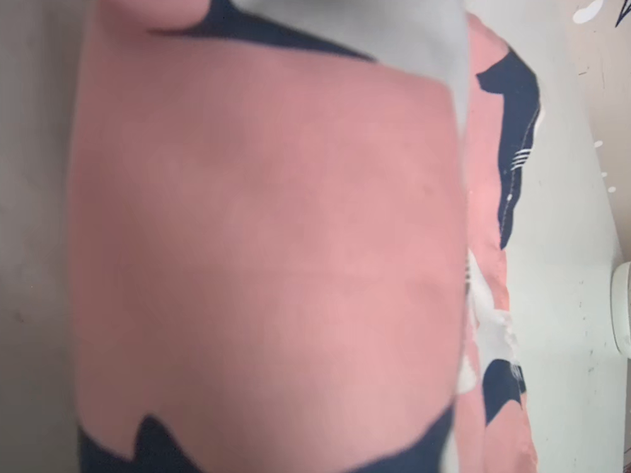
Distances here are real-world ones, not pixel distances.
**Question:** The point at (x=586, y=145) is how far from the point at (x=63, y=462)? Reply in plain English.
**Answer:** The distance from the point at (x=63, y=462) to the point at (x=586, y=145) is 59.0 centimeters.

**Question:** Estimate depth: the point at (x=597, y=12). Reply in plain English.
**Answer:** From the lens, the point at (x=597, y=12) is about 50.6 centimeters away.

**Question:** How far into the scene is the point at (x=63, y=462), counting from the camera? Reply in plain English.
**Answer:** The z-distance from the camera to the point at (x=63, y=462) is 7.6 centimeters.

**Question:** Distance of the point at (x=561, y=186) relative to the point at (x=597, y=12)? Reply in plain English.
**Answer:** The Euclidean distance from the point at (x=597, y=12) to the point at (x=561, y=186) measures 21.2 centimeters.

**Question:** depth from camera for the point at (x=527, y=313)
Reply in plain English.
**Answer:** The photo places the point at (x=527, y=313) at a depth of 32.1 centimeters.

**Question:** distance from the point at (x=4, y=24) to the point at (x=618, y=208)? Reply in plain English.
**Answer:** The point at (x=4, y=24) and the point at (x=618, y=208) are 74.3 centimeters apart.

